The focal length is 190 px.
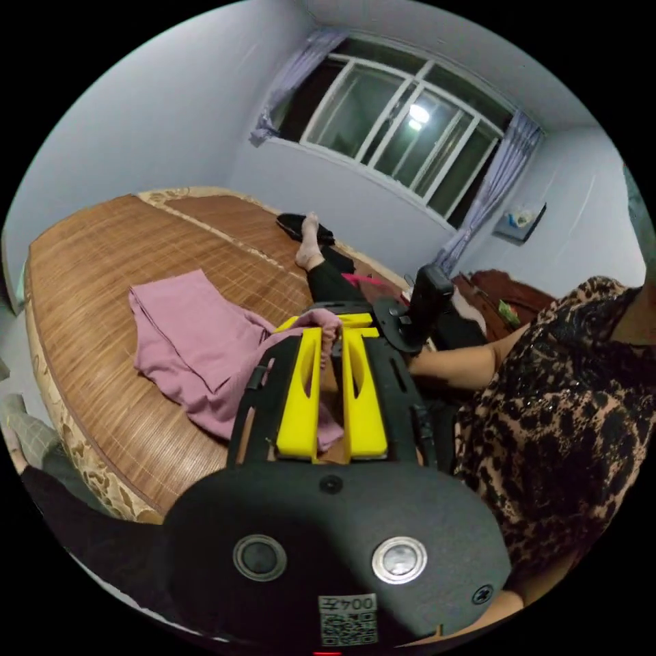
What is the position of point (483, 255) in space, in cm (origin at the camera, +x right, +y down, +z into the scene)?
(175.2, -91.2, 169.3)

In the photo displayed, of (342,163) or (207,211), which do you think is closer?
(207,211)

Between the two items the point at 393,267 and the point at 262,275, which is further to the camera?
the point at 393,267

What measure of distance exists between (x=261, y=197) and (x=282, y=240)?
1646 mm

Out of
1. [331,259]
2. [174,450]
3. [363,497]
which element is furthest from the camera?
[331,259]

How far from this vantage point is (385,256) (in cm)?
219.3

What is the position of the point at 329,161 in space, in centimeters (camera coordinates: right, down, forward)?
(-2.8, -201.0, 169.5)

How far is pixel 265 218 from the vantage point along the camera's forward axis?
1.17 meters

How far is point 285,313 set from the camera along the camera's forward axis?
2.068 ft

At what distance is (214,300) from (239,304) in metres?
0.08

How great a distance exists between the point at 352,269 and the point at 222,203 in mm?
1067

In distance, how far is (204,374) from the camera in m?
0.35

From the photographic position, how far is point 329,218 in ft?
6.70

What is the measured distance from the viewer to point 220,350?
15.64 inches

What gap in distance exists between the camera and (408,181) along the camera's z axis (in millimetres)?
1743

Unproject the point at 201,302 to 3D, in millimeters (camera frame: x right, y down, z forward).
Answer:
(-368, -93, 468)

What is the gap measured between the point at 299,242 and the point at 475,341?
1093mm

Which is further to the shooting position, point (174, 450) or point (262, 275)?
point (262, 275)

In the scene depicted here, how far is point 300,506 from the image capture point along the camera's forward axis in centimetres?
4.1

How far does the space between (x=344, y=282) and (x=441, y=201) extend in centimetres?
215.4

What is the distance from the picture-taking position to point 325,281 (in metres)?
0.73

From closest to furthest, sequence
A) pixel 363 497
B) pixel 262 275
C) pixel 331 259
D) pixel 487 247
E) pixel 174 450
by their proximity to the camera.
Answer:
pixel 363 497, pixel 174 450, pixel 262 275, pixel 331 259, pixel 487 247

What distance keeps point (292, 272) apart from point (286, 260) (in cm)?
9.8
